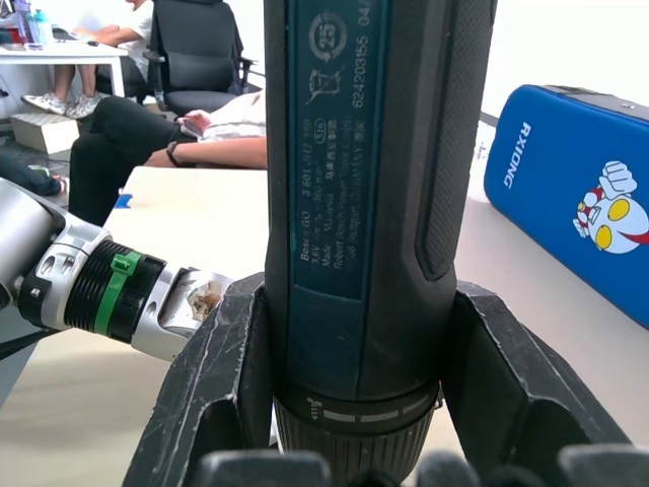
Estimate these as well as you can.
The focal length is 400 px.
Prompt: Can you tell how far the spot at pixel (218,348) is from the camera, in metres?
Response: The camera sees the spot at pixel (218,348) at a depth of 0.063m.

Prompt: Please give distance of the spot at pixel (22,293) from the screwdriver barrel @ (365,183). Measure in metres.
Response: Measured in 3D, the distance from the spot at pixel (22,293) to the screwdriver barrel @ (365,183) is 0.227m.

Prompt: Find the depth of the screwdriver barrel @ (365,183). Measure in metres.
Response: The distance between the lens and the screwdriver barrel @ (365,183) is 0.059m.

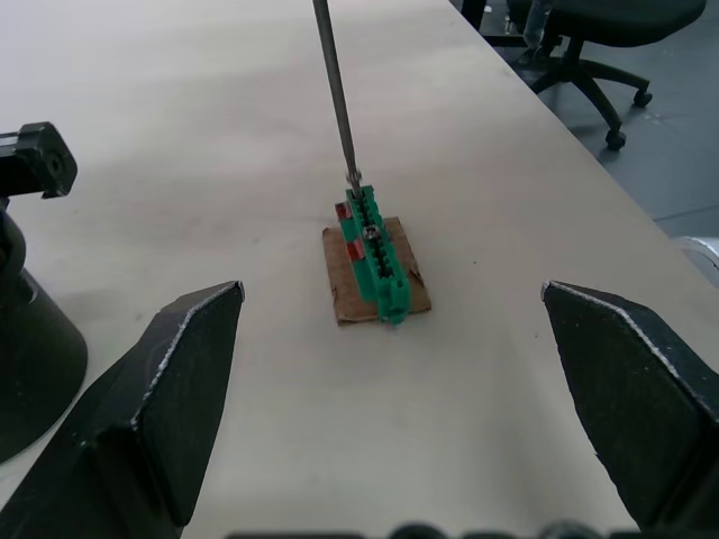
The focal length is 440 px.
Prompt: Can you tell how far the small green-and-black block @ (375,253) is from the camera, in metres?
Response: The camera sees the small green-and-black block @ (375,253) at a depth of 0.132m.

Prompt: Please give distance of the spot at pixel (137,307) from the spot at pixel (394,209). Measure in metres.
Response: Measured in 3D, the distance from the spot at pixel (137,307) to the spot at pixel (394,209) is 0.094m.

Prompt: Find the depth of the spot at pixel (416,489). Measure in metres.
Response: The distance between the lens and the spot at pixel (416,489) is 0.100m.

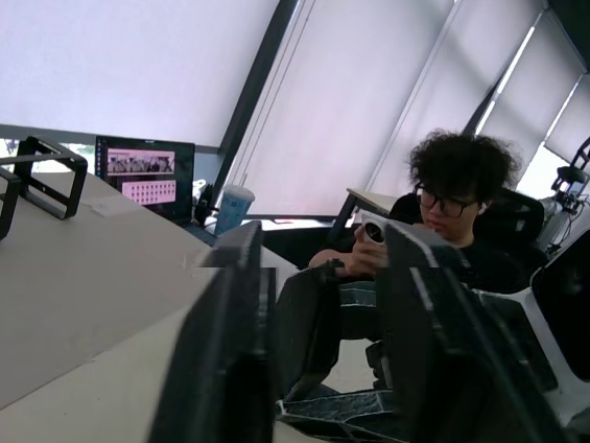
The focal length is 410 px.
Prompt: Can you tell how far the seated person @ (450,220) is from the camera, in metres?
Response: The camera sees the seated person @ (450,220) at a depth of 0.980m.

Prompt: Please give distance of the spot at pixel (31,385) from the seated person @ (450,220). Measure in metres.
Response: Measured in 3D, the distance from the spot at pixel (31,385) to the seated person @ (450,220) is 0.888m.

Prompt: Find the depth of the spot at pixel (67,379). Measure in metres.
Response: The distance between the lens and the spot at pixel (67,379) is 0.340m.

